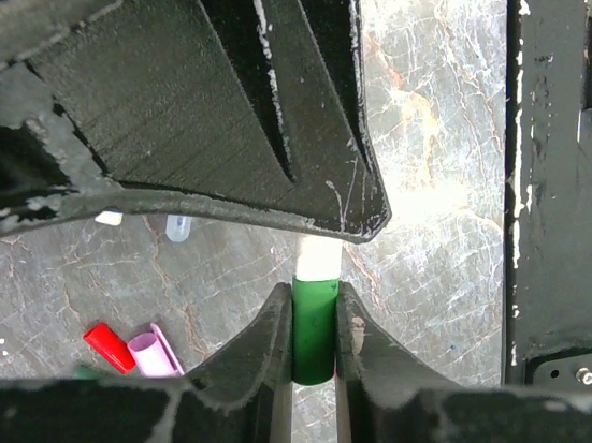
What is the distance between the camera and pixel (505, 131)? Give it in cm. 25.8
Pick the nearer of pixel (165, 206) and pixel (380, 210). pixel (165, 206)
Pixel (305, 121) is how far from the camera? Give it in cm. 10.0
